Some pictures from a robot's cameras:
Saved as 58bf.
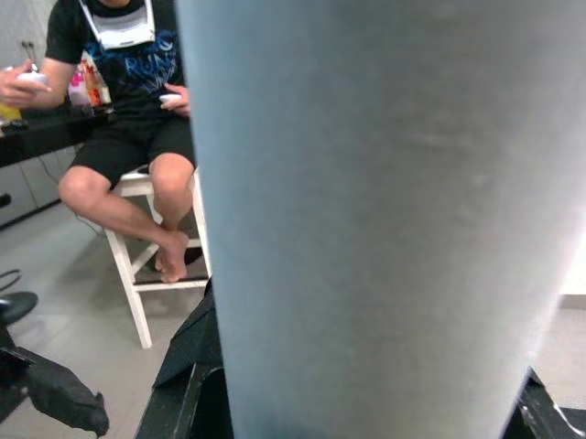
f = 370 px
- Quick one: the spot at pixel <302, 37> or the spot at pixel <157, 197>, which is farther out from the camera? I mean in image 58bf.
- the spot at pixel <157, 197>
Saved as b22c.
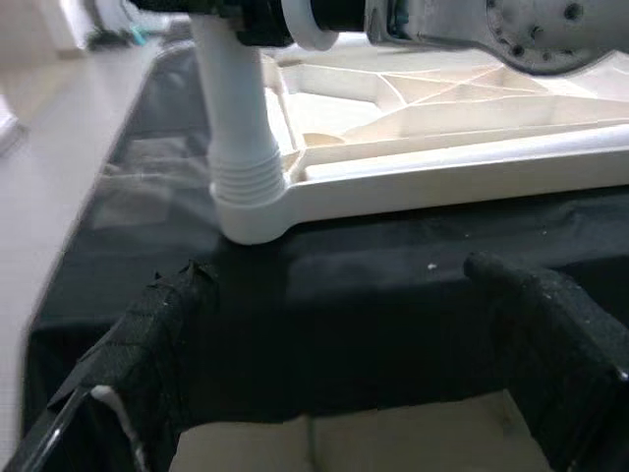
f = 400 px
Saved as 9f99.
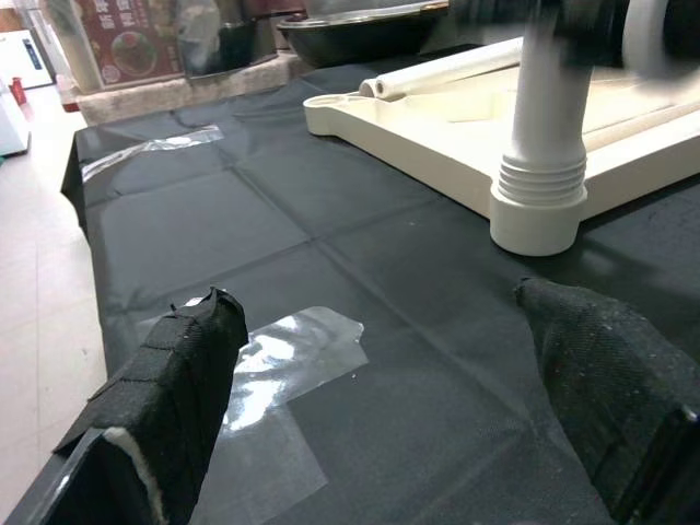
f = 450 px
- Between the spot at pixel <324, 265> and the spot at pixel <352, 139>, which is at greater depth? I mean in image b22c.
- the spot at pixel <352, 139>
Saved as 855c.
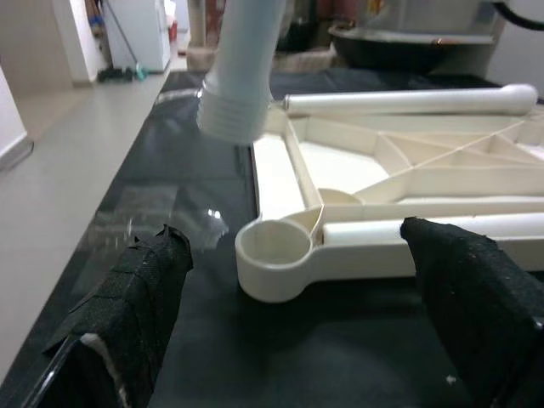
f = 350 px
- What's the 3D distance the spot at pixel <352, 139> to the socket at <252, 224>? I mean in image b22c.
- 12.9 cm
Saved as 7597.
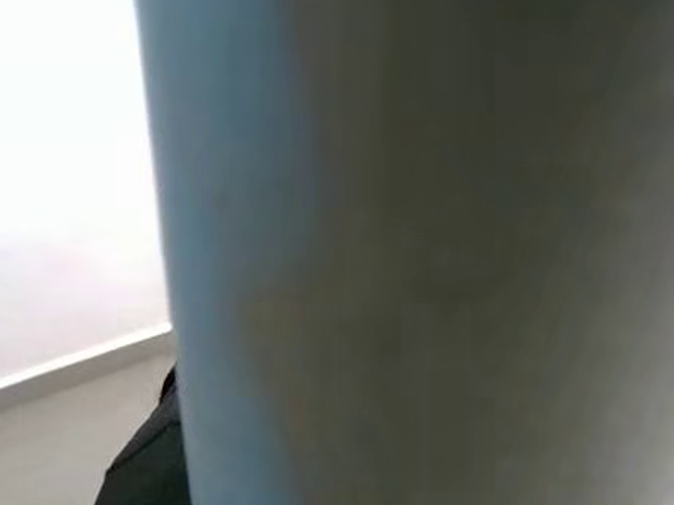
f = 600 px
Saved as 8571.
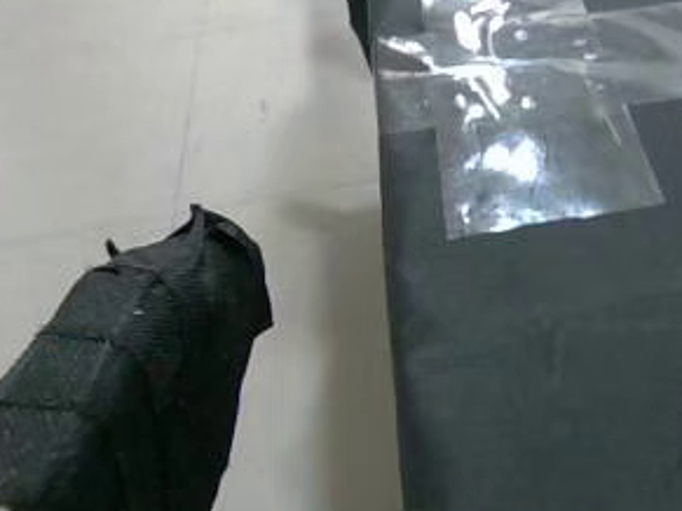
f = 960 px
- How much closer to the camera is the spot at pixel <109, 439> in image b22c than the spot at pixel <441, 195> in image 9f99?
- 30.5 cm
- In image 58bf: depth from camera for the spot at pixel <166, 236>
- 113.5 cm
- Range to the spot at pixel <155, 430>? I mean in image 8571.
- 8.1 cm
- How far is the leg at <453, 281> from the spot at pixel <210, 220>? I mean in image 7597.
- 1.9 cm
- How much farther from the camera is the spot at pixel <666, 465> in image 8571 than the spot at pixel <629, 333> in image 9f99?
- 10.9 cm
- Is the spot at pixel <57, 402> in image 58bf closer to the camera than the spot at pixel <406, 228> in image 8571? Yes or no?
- yes
